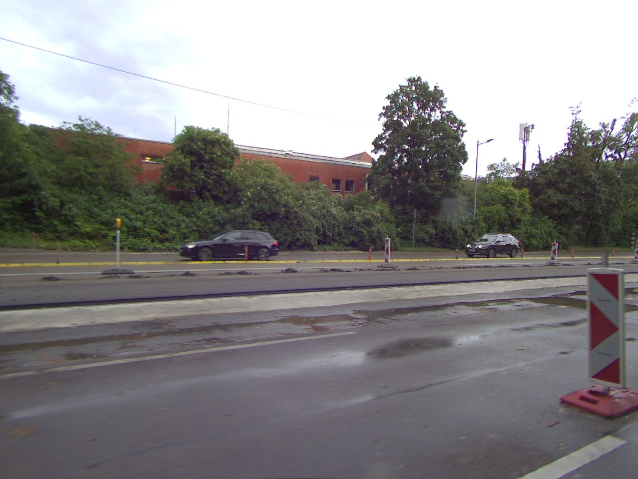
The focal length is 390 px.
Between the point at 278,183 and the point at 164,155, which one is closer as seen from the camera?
the point at 278,183

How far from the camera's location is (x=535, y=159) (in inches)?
1771

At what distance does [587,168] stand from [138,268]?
49.7m

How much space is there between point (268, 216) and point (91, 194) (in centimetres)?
1055

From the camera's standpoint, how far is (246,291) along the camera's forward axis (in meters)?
9.29

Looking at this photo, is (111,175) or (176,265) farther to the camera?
(111,175)

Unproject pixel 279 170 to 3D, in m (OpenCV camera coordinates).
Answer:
(-3.62, -6.05, 35.86)

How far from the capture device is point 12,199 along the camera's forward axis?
64.7ft

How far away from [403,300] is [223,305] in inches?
161

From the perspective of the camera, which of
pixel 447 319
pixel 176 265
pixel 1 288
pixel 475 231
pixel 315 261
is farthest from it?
pixel 475 231

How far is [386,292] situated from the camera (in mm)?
10393

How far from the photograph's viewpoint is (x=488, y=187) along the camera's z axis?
1610 inches

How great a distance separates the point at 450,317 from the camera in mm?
7448

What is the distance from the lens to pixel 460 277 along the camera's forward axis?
45.4ft

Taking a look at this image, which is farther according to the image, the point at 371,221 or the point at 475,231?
the point at 475,231

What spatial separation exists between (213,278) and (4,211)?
16.1 metres

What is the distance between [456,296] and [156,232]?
62.8 feet

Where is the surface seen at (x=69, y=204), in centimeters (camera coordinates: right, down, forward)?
(-1391, -185, 2130)

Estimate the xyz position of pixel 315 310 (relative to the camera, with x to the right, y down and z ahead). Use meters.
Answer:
(-0.08, 1.35, 7.72)

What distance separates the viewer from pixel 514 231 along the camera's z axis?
39.2 m

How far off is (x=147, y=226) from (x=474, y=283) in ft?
61.8

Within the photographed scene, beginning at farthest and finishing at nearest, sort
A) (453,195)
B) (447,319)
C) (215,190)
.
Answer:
(453,195), (215,190), (447,319)

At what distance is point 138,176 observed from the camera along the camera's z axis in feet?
99.8
